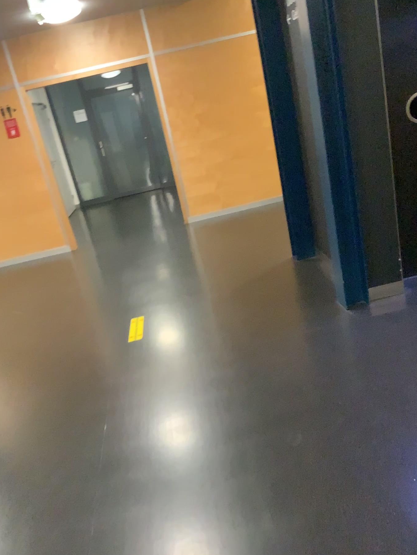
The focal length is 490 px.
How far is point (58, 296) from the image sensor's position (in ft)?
15.3

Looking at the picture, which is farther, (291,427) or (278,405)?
(278,405)

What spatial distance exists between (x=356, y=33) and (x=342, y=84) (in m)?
0.27

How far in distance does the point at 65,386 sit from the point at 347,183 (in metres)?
2.08

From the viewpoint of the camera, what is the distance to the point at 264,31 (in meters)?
3.66

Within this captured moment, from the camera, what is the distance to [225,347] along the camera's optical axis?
9.94 ft

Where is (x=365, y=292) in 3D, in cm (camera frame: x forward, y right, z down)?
(318, 101, 9)

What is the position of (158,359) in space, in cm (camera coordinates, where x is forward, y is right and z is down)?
(307, -31, 51)

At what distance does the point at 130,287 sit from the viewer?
14.5ft

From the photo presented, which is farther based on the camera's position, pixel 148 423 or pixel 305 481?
pixel 148 423

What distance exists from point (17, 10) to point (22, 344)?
303 cm

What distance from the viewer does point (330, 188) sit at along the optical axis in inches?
117

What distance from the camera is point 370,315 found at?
3.02m

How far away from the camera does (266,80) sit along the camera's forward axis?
3.79 m

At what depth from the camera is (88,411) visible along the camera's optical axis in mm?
2659

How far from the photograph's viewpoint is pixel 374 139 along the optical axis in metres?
2.87

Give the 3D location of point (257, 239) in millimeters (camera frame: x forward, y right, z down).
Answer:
(4968, 491, -388)

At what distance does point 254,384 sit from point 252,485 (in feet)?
2.30

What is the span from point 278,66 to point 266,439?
2.79m

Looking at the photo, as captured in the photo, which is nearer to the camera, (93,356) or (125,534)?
(125,534)

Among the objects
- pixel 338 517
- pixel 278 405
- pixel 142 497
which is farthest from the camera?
pixel 278 405

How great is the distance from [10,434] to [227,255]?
258cm

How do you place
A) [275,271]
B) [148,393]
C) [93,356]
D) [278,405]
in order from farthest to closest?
1. [275,271]
2. [93,356]
3. [148,393]
4. [278,405]
